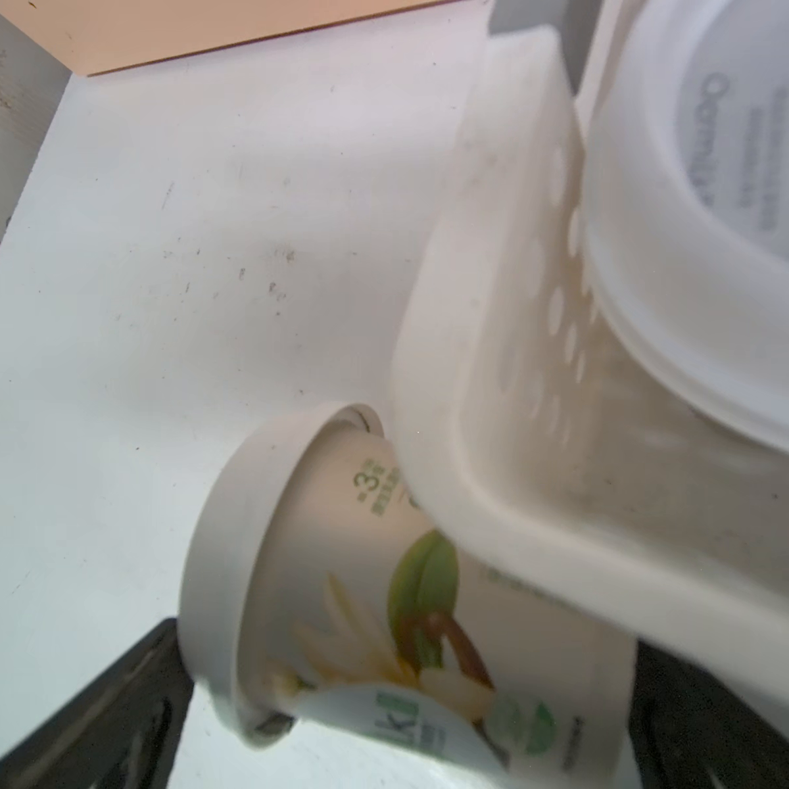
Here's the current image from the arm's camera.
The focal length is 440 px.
Please estimate the fingertips' distance from the tipped yogurt cup at (377, 614).
2.7 centimetres
